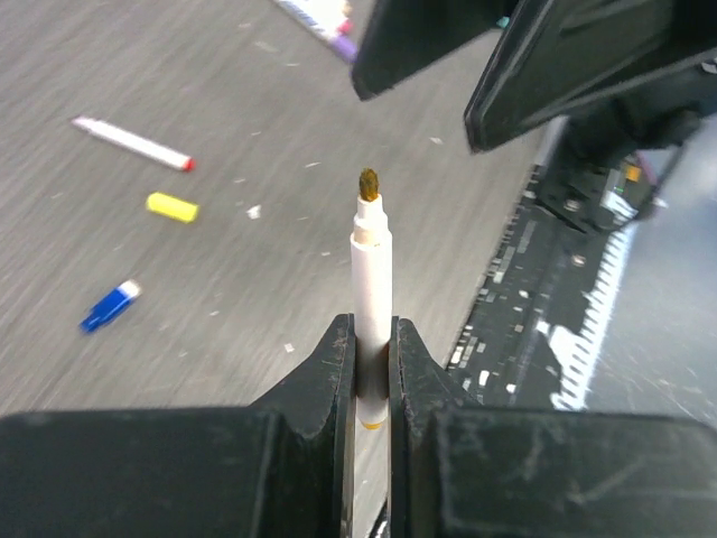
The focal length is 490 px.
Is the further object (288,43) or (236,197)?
(288,43)

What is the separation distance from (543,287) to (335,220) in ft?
0.659

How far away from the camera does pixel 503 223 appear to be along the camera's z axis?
443 mm

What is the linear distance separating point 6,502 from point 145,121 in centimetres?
38.0

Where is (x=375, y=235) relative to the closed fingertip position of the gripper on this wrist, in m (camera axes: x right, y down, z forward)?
(0.001, -0.025, -0.050)

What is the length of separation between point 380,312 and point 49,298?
285 millimetres

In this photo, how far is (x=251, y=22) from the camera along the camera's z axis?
41.7cm

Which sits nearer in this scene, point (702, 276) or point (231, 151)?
point (231, 151)

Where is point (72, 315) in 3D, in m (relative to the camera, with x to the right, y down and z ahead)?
(-0.183, 0.030, 0.314)

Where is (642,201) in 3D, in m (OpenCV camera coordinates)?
(0.306, -0.073, 0.508)

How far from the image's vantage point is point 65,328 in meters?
0.311

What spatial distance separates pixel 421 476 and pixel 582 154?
0.505m

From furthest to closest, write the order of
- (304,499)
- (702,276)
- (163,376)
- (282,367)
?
(702,276), (282,367), (163,376), (304,499)

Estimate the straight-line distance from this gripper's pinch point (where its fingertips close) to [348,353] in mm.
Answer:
35

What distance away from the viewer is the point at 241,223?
14.41 inches

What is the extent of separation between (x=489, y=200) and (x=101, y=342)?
0.334m

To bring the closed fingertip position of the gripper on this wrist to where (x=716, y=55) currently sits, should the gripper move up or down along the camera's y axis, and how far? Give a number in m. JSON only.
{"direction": "up", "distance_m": 0.081}

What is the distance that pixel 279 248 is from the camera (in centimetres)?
37.0

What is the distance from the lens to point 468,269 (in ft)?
1.371

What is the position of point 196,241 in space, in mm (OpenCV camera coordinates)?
(-116, -20, 351)

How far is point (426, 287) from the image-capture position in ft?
1.312

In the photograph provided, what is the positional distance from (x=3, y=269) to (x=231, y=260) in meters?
0.139

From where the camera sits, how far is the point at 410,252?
0.404m

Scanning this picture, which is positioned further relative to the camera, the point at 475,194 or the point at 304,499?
the point at 475,194

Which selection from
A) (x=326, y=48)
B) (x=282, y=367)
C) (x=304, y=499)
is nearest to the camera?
(x=304, y=499)

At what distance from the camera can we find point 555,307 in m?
0.433

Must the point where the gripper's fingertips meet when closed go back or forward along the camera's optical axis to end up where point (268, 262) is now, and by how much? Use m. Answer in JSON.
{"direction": "forward", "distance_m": 0.215}
